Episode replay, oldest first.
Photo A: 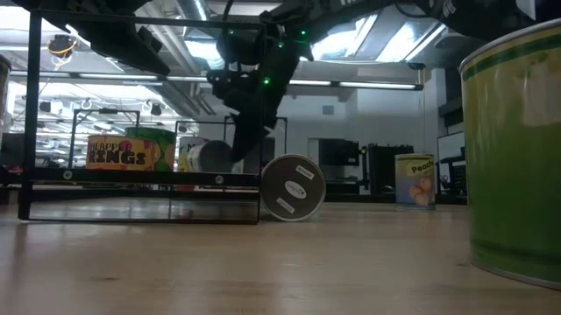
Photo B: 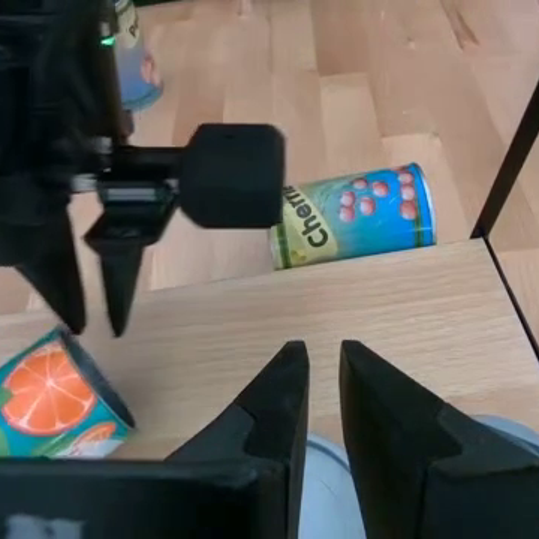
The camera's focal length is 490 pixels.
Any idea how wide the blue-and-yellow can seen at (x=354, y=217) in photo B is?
around 5.2 cm
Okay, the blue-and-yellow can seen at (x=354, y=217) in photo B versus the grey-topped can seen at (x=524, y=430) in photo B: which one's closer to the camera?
the grey-topped can
